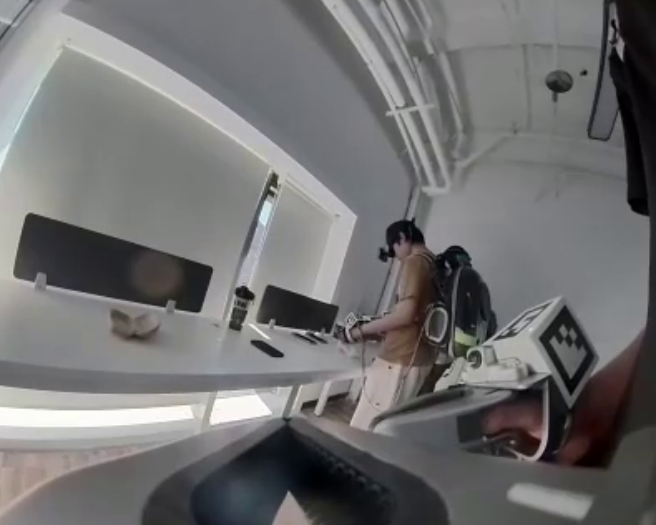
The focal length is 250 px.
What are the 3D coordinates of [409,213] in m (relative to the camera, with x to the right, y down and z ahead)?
(1.086, -0.663, 3.356)

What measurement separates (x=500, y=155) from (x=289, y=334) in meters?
3.827

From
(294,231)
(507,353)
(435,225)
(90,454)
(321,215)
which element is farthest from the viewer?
(435,225)

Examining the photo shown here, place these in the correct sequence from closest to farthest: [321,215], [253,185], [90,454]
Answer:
[90,454] < [253,185] < [321,215]

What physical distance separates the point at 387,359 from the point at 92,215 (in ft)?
5.356

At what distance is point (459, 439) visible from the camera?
14.6 cm

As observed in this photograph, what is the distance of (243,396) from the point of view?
1728mm

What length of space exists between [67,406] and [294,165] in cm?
188.7

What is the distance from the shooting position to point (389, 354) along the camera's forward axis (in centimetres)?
134.2

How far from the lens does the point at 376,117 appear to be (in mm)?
2440

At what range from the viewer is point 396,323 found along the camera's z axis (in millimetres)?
1338

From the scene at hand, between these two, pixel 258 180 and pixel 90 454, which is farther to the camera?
pixel 258 180

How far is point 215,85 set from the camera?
105.3cm

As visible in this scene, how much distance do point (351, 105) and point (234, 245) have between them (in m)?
1.591

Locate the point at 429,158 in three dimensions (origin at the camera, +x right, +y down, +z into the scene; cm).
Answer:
(122.2, -125.7, 292.9)

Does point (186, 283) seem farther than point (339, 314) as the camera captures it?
No

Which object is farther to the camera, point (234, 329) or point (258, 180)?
point (258, 180)

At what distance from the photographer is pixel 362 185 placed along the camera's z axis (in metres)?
2.339

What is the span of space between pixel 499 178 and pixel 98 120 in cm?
423.8

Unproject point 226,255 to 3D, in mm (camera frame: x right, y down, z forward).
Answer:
(-597, -55, 1416)

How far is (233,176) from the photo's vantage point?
55.03 inches

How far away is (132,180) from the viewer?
935 mm

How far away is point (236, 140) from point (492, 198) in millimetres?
3363
